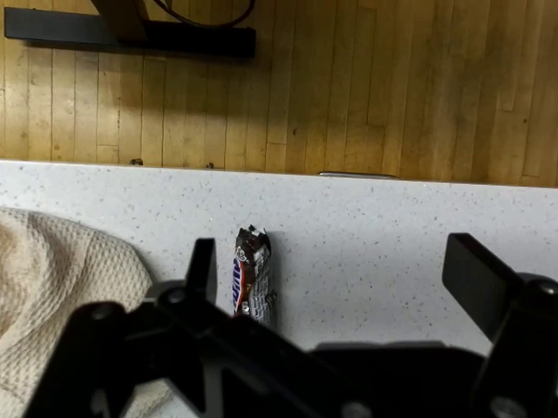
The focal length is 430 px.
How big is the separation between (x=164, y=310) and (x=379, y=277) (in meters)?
0.298

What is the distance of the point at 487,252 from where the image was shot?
14.7 centimetres

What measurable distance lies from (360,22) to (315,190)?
976 millimetres

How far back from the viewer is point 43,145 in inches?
41.13

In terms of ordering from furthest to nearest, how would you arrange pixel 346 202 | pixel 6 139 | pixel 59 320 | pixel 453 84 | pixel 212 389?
pixel 453 84 > pixel 6 139 > pixel 346 202 > pixel 59 320 > pixel 212 389

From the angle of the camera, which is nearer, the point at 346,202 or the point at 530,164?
the point at 346,202

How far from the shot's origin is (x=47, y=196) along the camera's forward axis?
0.309 metres

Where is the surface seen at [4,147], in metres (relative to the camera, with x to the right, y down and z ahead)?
(-0.688, -0.154, 1.028)

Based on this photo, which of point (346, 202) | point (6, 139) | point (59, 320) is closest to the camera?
point (59, 320)

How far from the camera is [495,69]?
50.42 inches

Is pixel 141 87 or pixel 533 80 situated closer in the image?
pixel 141 87

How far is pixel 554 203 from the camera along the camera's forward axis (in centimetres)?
40.6

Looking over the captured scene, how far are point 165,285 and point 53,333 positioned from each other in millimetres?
196

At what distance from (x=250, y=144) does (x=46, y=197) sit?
859mm

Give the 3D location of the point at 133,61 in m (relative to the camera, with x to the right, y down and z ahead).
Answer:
(-0.370, -0.376, 1.065)

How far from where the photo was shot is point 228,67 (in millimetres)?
1116

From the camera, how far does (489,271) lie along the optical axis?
0.447ft

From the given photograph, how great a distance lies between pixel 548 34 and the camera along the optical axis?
4.265 ft

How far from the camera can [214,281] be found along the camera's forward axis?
0.141m

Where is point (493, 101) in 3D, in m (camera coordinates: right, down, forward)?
(0.621, -0.314, 1.289)

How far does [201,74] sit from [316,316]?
2.908ft

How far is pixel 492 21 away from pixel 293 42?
1.926 ft

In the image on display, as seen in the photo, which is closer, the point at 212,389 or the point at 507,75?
the point at 212,389
